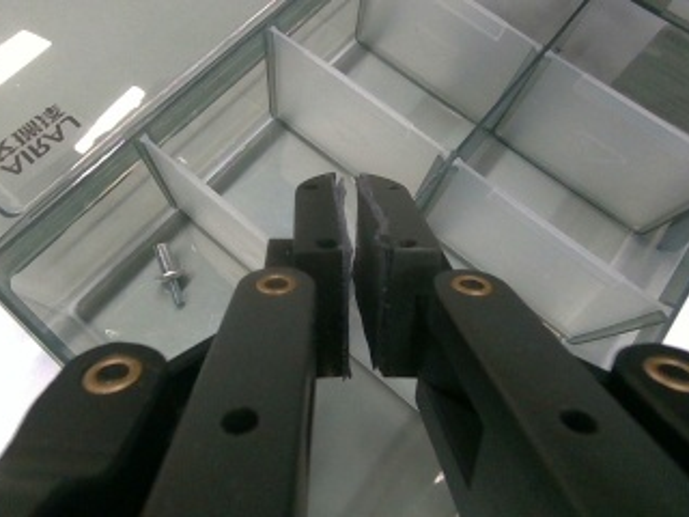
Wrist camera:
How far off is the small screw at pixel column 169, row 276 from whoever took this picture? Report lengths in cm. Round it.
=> The depth is 14 centimetres.
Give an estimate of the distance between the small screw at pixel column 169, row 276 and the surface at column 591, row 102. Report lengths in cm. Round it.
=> Just about 14 centimetres.
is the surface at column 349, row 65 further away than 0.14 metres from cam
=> yes
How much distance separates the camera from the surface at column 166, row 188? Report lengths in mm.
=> 139 millimetres.
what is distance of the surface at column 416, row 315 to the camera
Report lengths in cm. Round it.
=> Around 9 centimetres.
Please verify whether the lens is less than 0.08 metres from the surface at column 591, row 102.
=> no
